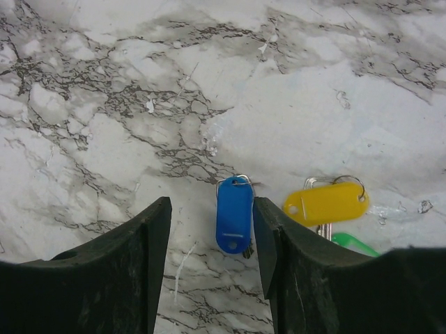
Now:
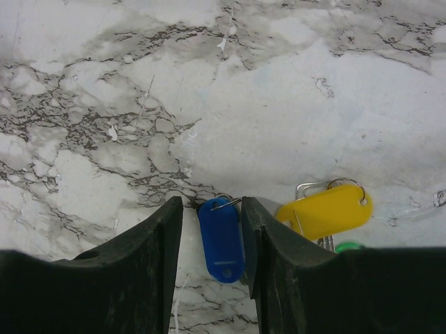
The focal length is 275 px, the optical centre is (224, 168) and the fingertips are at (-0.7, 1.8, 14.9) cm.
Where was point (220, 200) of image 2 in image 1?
[240, 179]
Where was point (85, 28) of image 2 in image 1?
[142, 11]
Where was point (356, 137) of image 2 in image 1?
[363, 145]
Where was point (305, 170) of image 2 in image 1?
[316, 165]
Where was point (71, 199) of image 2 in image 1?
[98, 158]
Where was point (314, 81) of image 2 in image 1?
[336, 93]
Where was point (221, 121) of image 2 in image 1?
[251, 112]
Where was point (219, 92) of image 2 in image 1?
[253, 88]
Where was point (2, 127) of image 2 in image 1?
[45, 83]
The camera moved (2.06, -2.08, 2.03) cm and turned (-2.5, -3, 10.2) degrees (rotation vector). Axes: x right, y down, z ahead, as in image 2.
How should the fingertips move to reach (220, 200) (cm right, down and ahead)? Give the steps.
Match in image 1: (240, 179)
Lens distortion: small
Corrected for the turn = (240, 179) rotated by (2.5, 3, -10.2) degrees = (255, 163)
Parallax in y = 163 - 200 = -37 px
Pixels from centre = 163 - 168 = -5 px
Depth = (focal length * move down - pixels from centre * move ahead) / parallax = (275 * (-2.08) - (-5) * 2.03) / (-37) = (-572 - (-10.15)) / (-37) = -561.85 / (-37) = 15.2 cm
Right of the camera = (x - centre x) * depth / focal length = (220 - 224) * 15.2 / 275 = -0.2 cm
Down from the camera = (y - centre y) * depth / focal length = (200 - 168) * 15.2 / 275 = 1.8 cm
From the fingertips = (right, down, depth) - fingertips = (-0.2, 1.8, 15.2) - (-0.7, 1.8, 14.9) = (0.5, 0.0, 0.3) cm
Between the fingers? yes
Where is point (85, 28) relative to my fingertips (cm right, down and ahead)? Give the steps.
Match in image 1: (142, 11)
Lens distortion: small
Corrected for the turn = (142, 11) rotated by (2.5, 3, -10.2) degrees = (128, 14)
Parallax in x = 128 - 85 = 43 px
Pixels from centre = 128 - 224 = -96 px
Depth = (focal length * move right - pixels from centre * move ahead) / parallax = (275 * 2.06 - (-96) * 2.03) / 43 = (566.5 - (-194.88)) / 43 = 761.38 / 43 = 17.7 cm
Right of the camera: about -9.1 cm
Down from the camera: about -9.1 cm
From the fingertips = (right, down, depth) - fingertips = (-9.1, -9.1, 17.7) - (-0.7, 1.8, 14.9) = (-8.4, -10.9, 2.8) cm
Between the fingers? no
